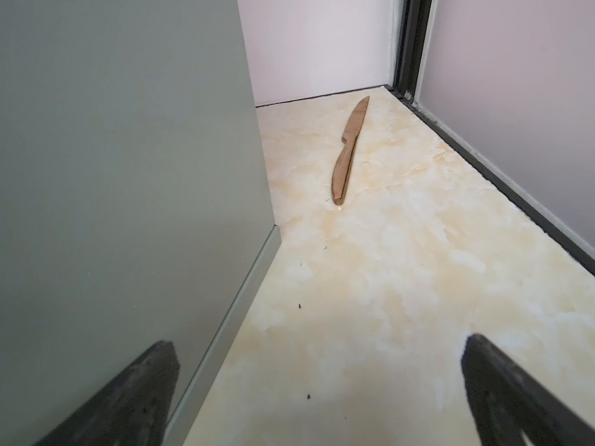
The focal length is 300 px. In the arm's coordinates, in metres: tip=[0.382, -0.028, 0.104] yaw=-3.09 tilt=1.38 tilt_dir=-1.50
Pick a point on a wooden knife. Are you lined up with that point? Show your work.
Wooden knife: at (355, 120)
Where the gripper would land if lowered straight down: (325, 444)
Error right in the picture ≈ 0.047 m
Error up in the picture ≈ 0.311 m
Picture right, in the arm's axes = (cos(yaw), sin(yaw)) = (cos(-3.09), sin(-3.09)) = (-0.999, -0.052)
Picture up, in the arm's axes = (-sin(yaw), cos(yaw)) = (0.052, -0.999)
Move = error right × picture right + error up × picture up = 0.047 × (-0.999, -0.052) + 0.311 × (0.052, -0.999) = (-0.031, -0.313) m
New position = tip + move = (0.382, -0.028) + (-0.031, -0.313) = (0.351, -0.341) m
Length of the move = √((-0.031)² + (-0.313)²) = 0.315 m
Lined up (within 0.02 m)? 0.315 ≥ 0.02, so no
